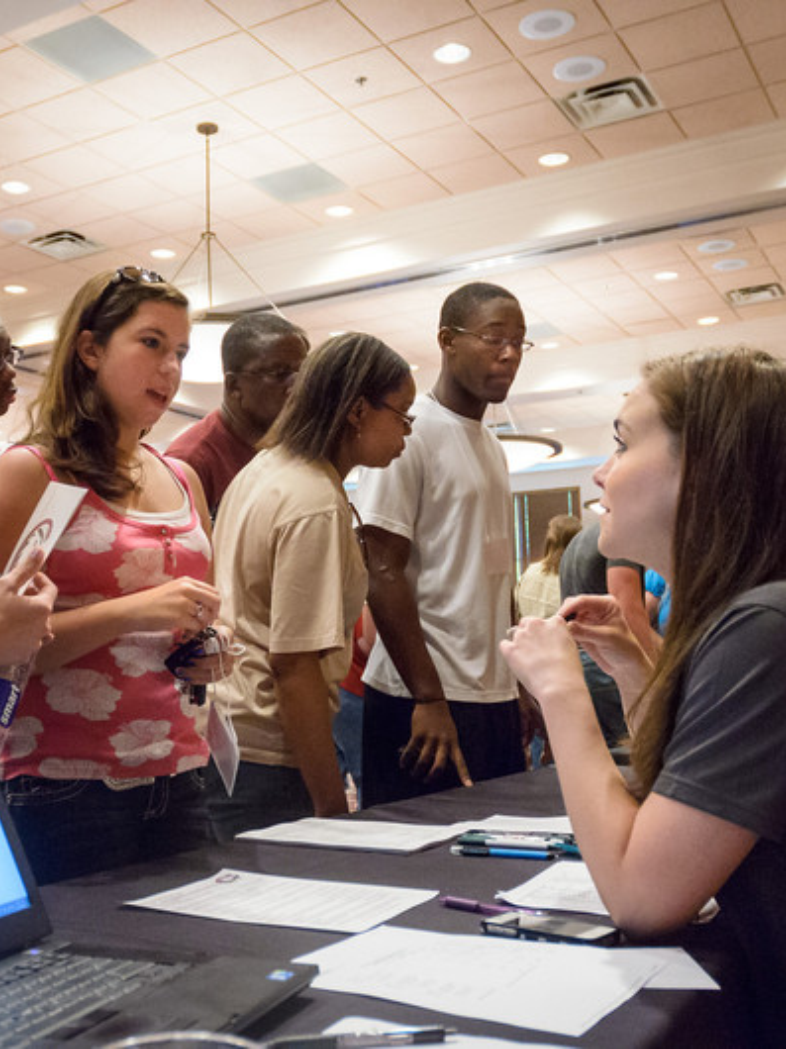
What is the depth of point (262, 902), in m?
1.108
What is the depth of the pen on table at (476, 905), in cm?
108.3
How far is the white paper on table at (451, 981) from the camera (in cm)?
86.9
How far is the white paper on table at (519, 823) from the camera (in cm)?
156.2
